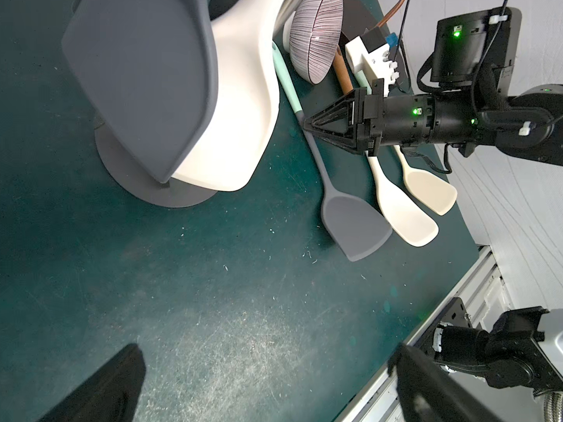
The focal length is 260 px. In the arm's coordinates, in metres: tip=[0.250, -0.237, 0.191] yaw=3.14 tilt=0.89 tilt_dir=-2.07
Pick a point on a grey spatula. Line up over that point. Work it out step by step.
Grey spatula: at (359, 229)
Spot straight below the gripper: (173, 320)
Gap right in the picture ≈ 0.221 m
Gap up in the picture ≈ 0.097 m
Picture right, in the arm's axes = (cos(yaw), sin(yaw)) = (cos(3.14), sin(3.14)) = (-1.000, 0.002)
Picture up, in the arm's axes = (-sin(yaw), cos(yaw)) = (-0.002, -1.000)
Move = gap right * picture right + gap up * picture up = 0.221 * (-1.000, 0.002) + 0.097 * (-0.002, -1.000) = (-0.221, -0.097) m
Target = tip + move = (0.250, -0.237) + (-0.221, -0.097) = (0.029, -0.334) m
Length of the move = sqrt((-0.221)^2 + (-0.097)^2) = 0.241 m
Lined up to begin with (within 0.02 m)? 0.241 >= 0.02, so no
